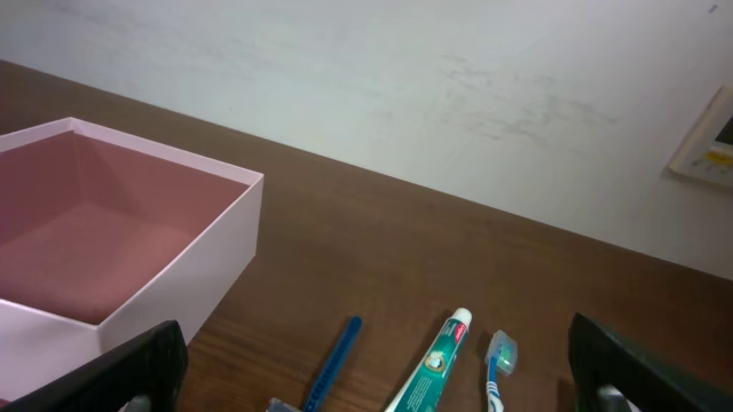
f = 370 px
1. If the arm jogs its gripper a bit to the right in the camera image, does that move it away from or toward the blue toothbrush located at (499,365)?
toward
2. Working left-to-right across the frame, which of the blue toothbrush located at (499,365) and the blue razor located at (332,365) gets handled last, the blue razor located at (332,365) or the blue toothbrush located at (499,365)?
the blue toothbrush
